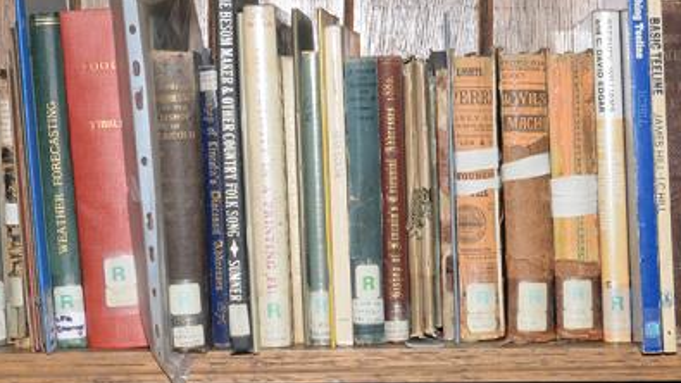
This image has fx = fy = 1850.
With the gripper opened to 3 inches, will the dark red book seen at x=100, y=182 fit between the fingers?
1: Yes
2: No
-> 1: Yes
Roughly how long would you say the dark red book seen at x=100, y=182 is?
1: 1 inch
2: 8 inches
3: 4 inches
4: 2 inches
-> 2: 8 inches
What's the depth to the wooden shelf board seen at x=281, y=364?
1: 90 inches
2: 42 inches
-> 2: 42 inches
